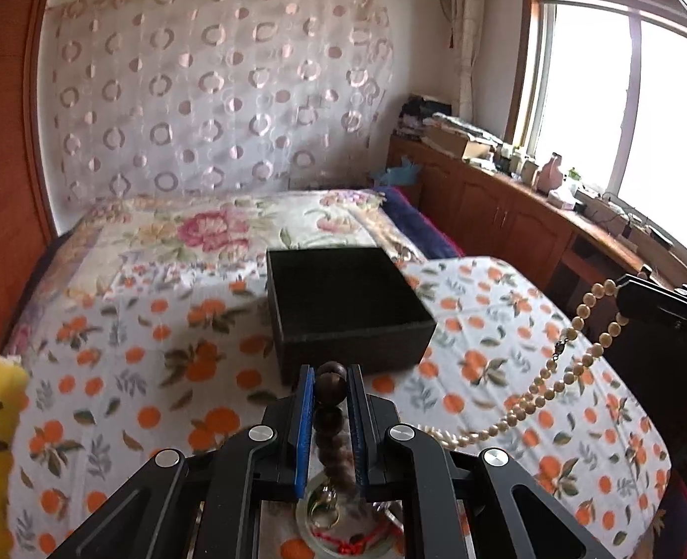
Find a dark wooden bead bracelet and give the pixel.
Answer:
(330, 420)

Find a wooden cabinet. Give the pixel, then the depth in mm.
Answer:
[530, 218], 1224 mm

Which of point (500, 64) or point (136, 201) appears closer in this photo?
point (136, 201)

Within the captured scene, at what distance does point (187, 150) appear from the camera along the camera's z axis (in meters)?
1.627

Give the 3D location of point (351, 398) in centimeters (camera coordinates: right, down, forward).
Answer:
(0.3, 3.9, 9.5)

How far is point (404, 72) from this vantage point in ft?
6.031

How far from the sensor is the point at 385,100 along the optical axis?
1925mm

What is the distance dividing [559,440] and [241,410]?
293 mm

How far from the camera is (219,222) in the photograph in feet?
3.437

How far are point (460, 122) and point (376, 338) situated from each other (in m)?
1.900

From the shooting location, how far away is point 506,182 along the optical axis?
52.07 inches

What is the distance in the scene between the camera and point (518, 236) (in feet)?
4.298

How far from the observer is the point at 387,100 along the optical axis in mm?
1931

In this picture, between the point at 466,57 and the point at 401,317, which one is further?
the point at 466,57

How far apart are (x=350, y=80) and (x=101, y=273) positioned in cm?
185.1

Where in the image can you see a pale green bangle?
(346, 542)

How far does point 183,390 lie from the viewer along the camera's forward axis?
0.215 metres

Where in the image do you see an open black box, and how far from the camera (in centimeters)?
(346, 307), 32.2 centimeters

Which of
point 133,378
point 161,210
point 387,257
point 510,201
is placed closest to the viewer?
point 133,378

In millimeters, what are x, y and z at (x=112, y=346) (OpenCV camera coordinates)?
(-227, 63, 232)

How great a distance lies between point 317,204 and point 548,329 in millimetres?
1068
